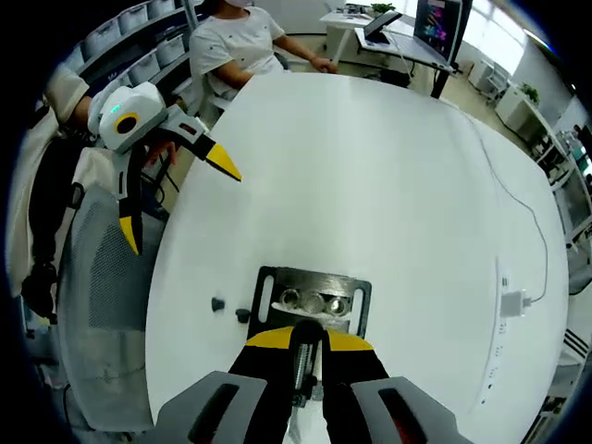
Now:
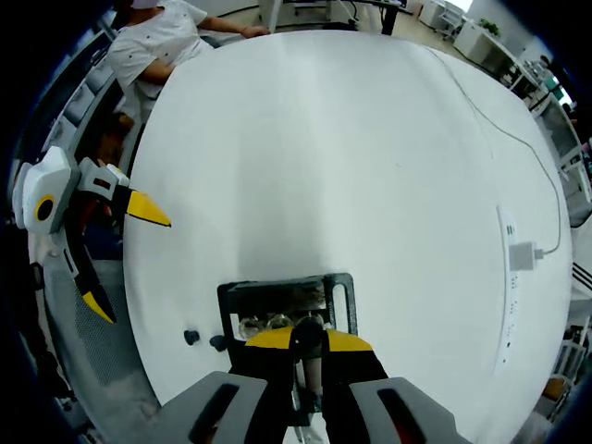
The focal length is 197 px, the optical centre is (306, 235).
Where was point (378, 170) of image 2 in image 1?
[406, 209]
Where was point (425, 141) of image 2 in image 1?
[447, 194]
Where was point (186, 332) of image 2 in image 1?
[213, 299]
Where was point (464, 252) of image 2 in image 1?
[462, 288]
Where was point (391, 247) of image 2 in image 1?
[405, 269]
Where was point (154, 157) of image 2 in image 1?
[224, 147]
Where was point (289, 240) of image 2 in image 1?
[329, 245]
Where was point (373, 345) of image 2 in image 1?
[373, 345]
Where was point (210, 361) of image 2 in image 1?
[228, 331]
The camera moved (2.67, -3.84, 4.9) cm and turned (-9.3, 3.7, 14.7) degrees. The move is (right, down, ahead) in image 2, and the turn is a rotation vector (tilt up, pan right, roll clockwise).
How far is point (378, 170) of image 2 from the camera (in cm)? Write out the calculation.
Match in image 1: (406, 209)
Lens distortion: too large to triangulate
Depth ~ 20.0 cm
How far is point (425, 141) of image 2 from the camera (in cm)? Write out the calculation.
Match in image 1: (447, 194)
Lens distortion: too large to triangulate
Depth ~ 20.5 cm
